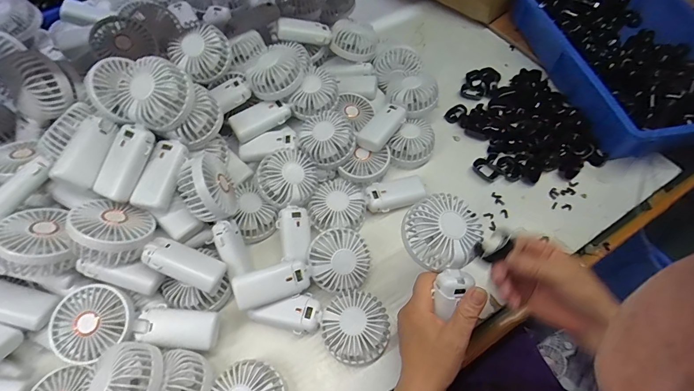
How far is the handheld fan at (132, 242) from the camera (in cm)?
41.5
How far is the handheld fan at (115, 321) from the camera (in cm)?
41.0
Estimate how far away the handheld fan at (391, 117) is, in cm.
57.0
